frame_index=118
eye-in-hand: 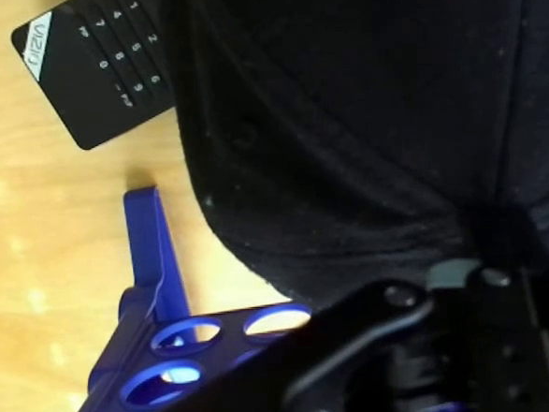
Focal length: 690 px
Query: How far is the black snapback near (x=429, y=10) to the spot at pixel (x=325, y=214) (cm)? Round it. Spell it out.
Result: six centimetres
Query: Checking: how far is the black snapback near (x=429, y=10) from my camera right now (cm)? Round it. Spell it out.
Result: fifteen centimetres
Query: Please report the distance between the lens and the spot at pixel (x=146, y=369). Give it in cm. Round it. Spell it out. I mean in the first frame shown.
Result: twenty-five centimetres
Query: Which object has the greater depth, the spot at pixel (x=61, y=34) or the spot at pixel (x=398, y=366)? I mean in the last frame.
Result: the spot at pixel (x=61, y=34)
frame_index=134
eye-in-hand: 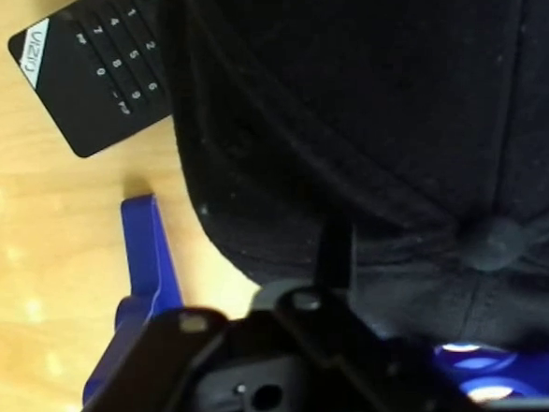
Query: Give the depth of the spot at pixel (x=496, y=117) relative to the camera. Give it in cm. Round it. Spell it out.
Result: fifteen centimetres
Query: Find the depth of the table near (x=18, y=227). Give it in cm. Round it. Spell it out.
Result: thirty-four centimetres
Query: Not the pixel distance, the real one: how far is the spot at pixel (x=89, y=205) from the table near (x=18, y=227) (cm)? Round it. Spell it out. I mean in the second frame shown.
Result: four centimetres
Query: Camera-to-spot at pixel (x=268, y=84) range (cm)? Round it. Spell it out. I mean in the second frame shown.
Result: seventeen centimetres
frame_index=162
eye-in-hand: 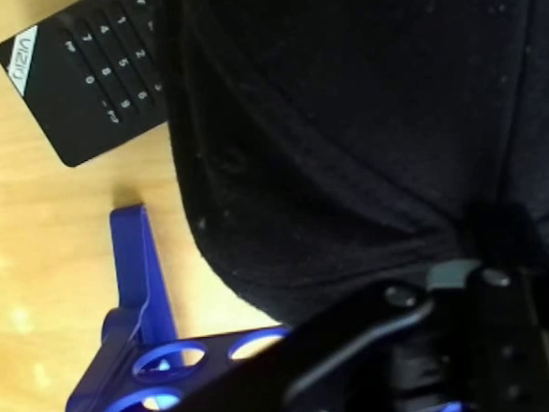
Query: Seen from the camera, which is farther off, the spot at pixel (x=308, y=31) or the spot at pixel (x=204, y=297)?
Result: the spot at pixel (x=204, y=297)
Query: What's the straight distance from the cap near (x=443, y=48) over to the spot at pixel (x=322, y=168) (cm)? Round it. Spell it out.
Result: four centimetres
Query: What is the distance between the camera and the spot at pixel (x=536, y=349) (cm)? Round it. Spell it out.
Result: nine centimetres
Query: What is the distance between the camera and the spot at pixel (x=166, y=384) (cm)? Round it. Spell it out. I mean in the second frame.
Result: ten centimetres
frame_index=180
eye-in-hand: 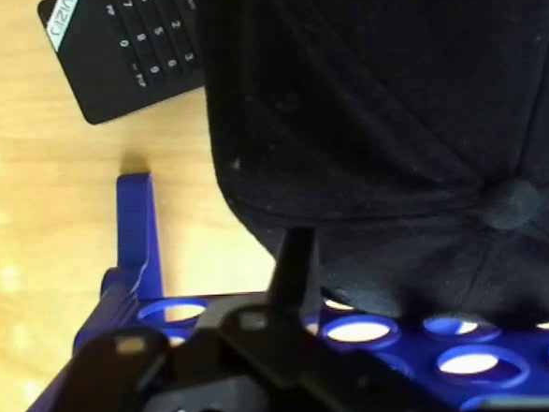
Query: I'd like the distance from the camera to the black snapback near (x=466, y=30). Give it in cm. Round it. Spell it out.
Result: seventeen centimetres
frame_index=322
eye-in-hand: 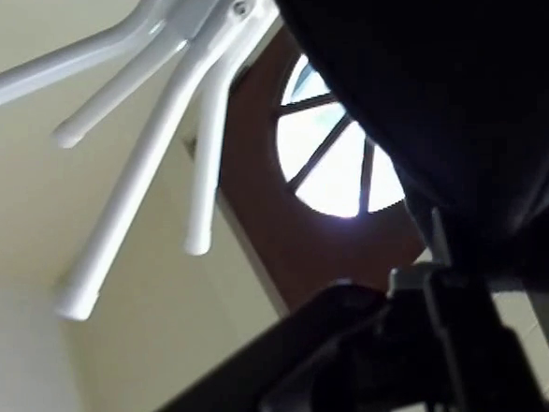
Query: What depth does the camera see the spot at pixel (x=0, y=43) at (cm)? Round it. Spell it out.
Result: one hundred fifty-nine centimetres
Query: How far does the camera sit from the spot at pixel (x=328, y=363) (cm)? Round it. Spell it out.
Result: eleven centimetres
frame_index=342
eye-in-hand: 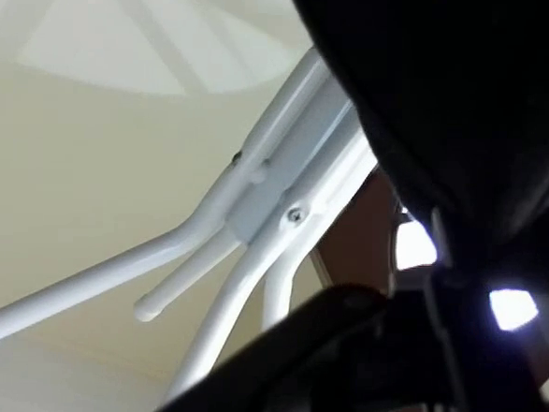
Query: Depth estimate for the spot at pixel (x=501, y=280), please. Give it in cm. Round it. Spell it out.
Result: thirteen centimetres
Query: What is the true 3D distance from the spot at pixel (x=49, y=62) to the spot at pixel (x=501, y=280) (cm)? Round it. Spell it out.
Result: one hundred fifty-three centimetres
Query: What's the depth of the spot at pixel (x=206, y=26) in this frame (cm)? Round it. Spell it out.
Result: one hundred fifty-one centimetres
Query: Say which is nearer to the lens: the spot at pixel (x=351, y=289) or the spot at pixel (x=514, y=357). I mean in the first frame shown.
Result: the spot at pixel (x=514, y=357)
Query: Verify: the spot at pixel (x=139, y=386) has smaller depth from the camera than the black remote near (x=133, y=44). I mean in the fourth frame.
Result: yes
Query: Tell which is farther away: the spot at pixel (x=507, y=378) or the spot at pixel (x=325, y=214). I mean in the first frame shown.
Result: the spot at pixel (x=325, y=214)
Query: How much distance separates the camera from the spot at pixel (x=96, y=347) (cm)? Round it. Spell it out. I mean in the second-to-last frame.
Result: one hundred eighty-three centimetres
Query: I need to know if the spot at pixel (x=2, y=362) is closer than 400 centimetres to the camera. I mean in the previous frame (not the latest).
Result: yes
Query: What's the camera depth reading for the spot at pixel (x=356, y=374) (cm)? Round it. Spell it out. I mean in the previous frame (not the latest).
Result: twelve centimetres
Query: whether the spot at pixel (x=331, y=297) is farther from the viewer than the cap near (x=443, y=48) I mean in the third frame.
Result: yes
